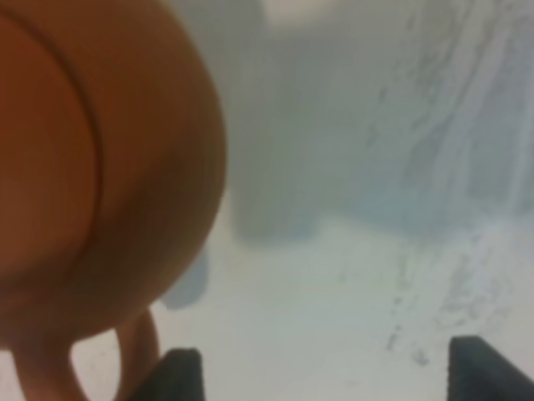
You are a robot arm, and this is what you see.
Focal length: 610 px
Shift the hand to face the brown teapot: how much over and up or down?
A. left: 3.8 cm, up: 4.2 cm
B. right: 3.8 cm, up: 4.2 cm
C. right: 3.8 cm, down: 4.2 cm
D. left: 3.8 cm, down: 4.2 cm
=> A
Approach-axis distance from fingertips to the brown teapot, please. In cm, please.
=> 0.9 cm
